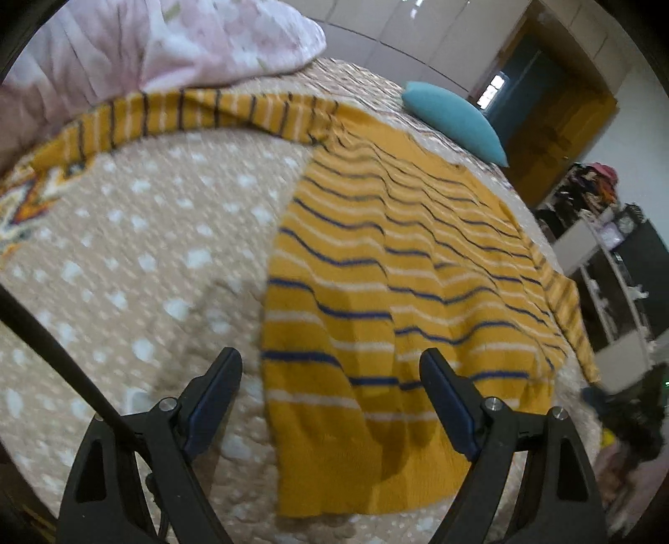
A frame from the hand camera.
depth reading for the spot at pixel column 450, row 89 - 1501 mm
the spot at pixel column 143, row 291 or the spot at pixel column 513, row 95 farther away - the spot at pixel column 513, row 95
camera-to-spot at pixel column 159, row 388 distance - 92 mm
